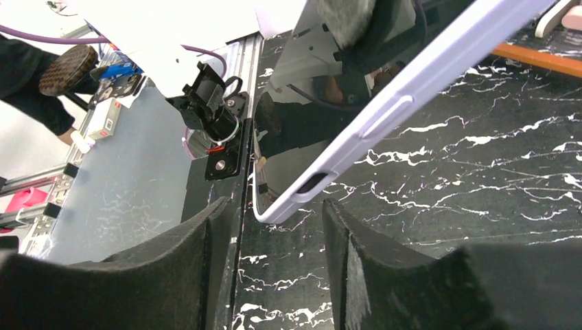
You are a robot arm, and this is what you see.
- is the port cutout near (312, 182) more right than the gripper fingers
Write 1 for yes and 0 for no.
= 1
